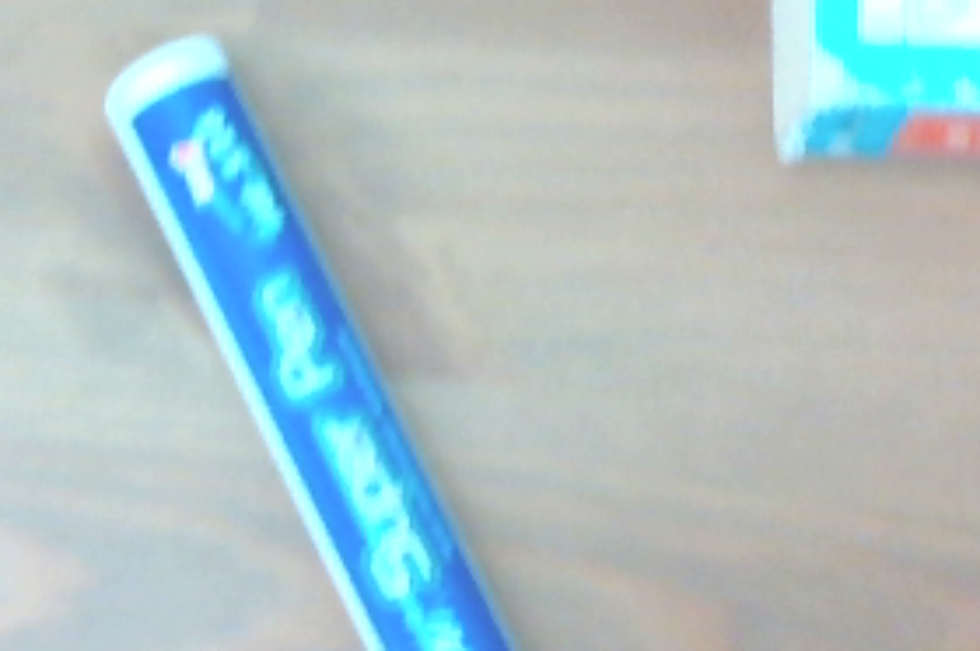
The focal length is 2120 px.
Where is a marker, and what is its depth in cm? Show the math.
Location: (348, 488)
Edge pixels: (355, 623), (471, 566)
Size in pixels = √((471 − 355)² + (623 − 566)²) = 129 px
Actual size ≈ 1.6 cm
Distance from the camera = focal length × actual size / size in pixels = 2120 × 1.6 / 129 = 26.3 cm
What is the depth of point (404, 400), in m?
0.285
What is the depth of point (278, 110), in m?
0.295
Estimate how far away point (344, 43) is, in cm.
29.7
